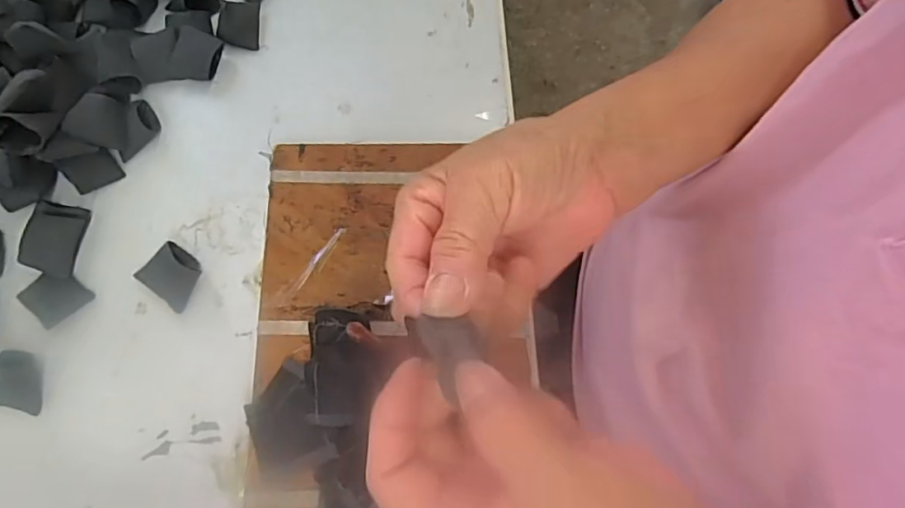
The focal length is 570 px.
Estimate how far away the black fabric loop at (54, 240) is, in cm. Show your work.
Opposite edges: (63, 204), (41, 274)
Actual size ≈ 5.3 cm
Size in the image = √((63 - 41)² + (274 - 204)²) = 73 px
Depth = focal length · actual size / size in the image = 570 · 5.3 / 73 = 41.4 cm
